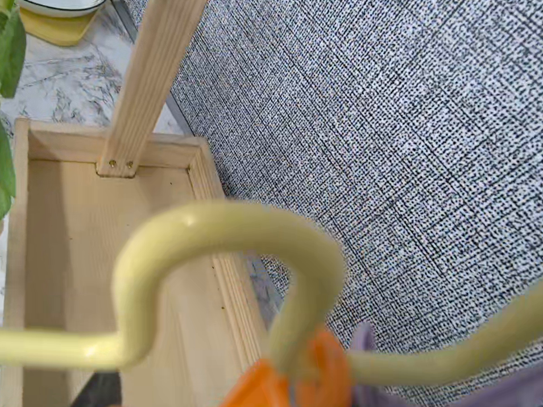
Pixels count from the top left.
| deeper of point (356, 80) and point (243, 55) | point (243, 55) |
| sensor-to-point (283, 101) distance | 481 mm |
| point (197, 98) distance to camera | 598 mm |
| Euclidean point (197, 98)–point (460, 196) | 399 mm |
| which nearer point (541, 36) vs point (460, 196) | point (541, 36) |
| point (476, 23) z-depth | 324 mm |
